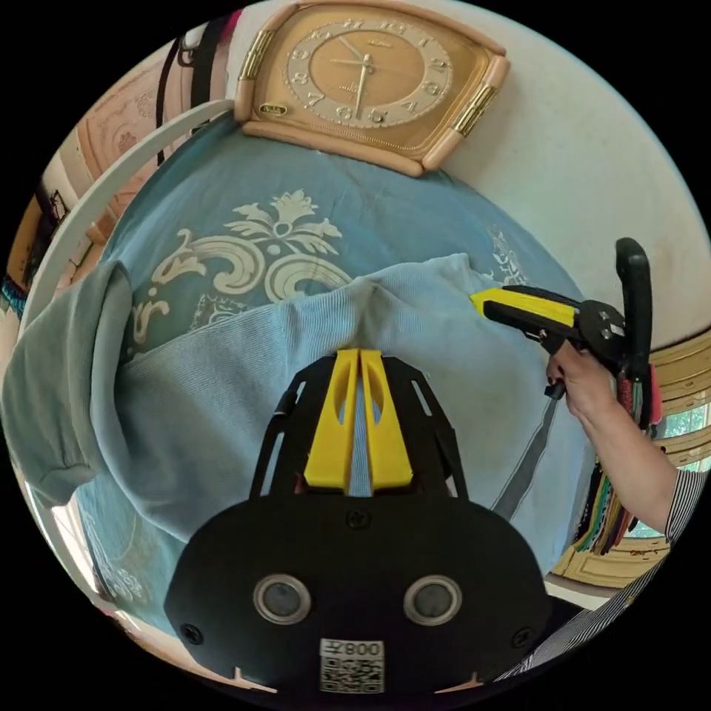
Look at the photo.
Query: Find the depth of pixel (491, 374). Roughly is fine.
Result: 21 centimetres
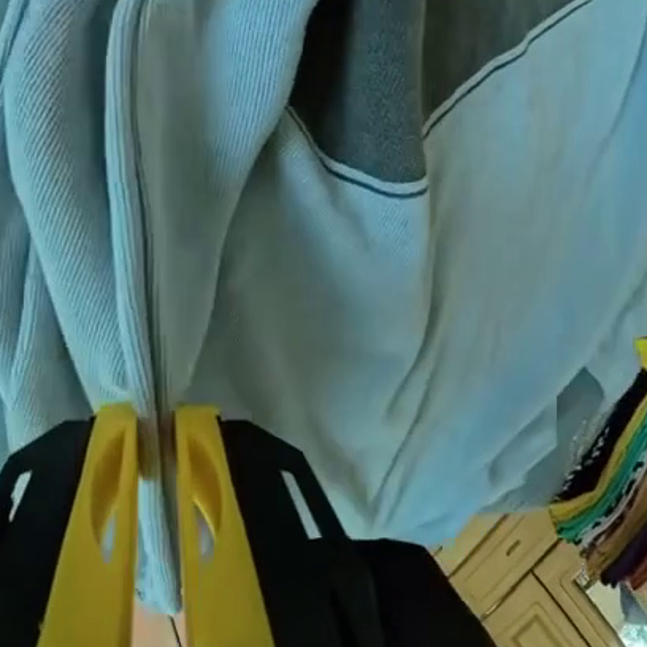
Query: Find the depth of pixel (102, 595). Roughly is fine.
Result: 6 centimetres
